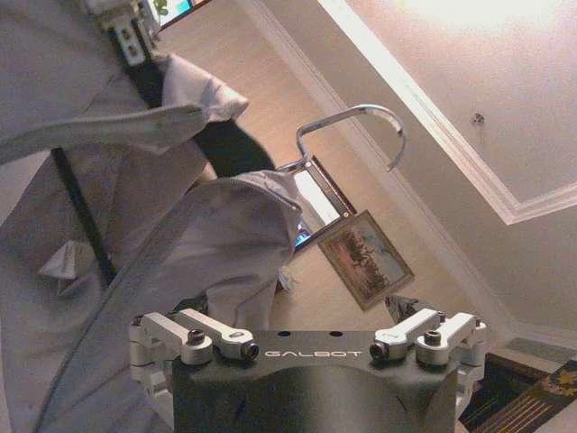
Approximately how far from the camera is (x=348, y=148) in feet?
12.494

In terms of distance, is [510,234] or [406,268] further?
[406,268]

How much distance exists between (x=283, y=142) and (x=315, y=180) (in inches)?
22.12

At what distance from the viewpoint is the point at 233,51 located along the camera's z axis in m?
4.087

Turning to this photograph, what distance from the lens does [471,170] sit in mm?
2658

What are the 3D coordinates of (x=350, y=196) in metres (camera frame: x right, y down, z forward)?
(0.693, -0.240, 3.704)

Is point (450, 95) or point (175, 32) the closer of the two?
point (450, 95)

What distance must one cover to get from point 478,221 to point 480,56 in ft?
4.521

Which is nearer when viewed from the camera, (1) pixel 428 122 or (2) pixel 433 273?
(1) pixel 428 122

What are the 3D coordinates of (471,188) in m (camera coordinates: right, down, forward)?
(1.454, -0.242, 2.731)

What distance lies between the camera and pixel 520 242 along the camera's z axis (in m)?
2.590

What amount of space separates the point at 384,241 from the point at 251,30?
2.883m

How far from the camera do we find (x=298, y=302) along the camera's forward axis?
3.524 metres

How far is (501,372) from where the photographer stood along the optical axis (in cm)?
296.8

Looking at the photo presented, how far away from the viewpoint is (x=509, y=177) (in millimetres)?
2461

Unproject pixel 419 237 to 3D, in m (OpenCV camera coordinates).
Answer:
(1.383, 0.189, 3.597)

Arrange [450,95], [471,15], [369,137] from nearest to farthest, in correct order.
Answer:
[471,15] → [450,95] → [369,137]

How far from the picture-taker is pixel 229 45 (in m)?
4.105

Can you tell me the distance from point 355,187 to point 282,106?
121.1cm

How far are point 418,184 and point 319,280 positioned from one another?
4.482 feet

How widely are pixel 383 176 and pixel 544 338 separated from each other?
1.998m

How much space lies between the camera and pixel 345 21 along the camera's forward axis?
2940mm

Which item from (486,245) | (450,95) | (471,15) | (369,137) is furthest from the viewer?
(369,137)
